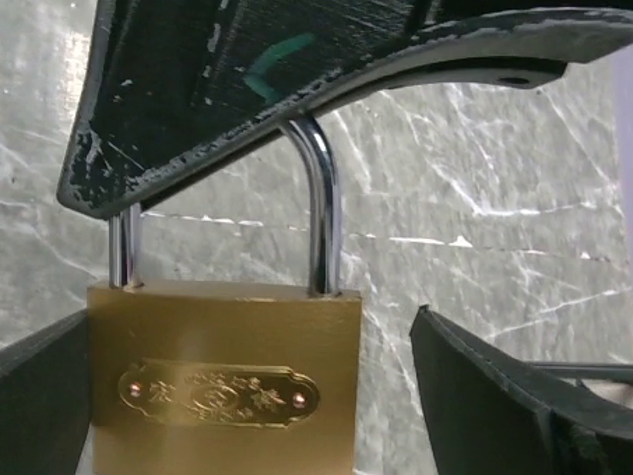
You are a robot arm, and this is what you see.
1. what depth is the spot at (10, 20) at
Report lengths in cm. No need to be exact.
around 30 cm
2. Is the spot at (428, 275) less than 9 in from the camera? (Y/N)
N
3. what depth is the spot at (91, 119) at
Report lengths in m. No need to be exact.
around 0.12 m
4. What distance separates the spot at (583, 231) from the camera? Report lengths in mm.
around 612 mm
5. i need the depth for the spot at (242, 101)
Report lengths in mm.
around 112 mm
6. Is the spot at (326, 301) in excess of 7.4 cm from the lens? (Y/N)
Y
